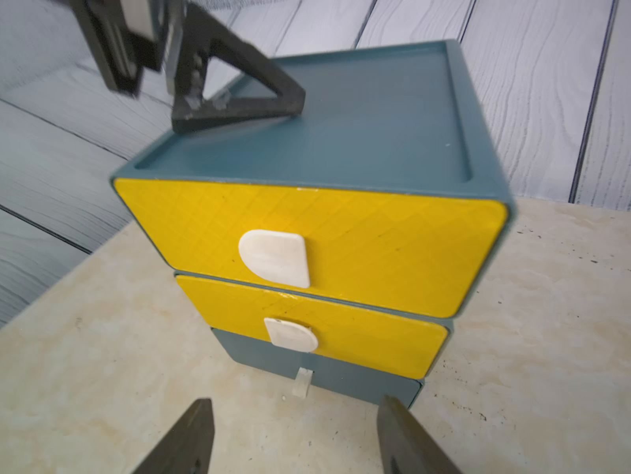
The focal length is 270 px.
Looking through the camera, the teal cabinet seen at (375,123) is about six inches away.
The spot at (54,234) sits seventeen inches from the camera.
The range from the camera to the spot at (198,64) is six inches.
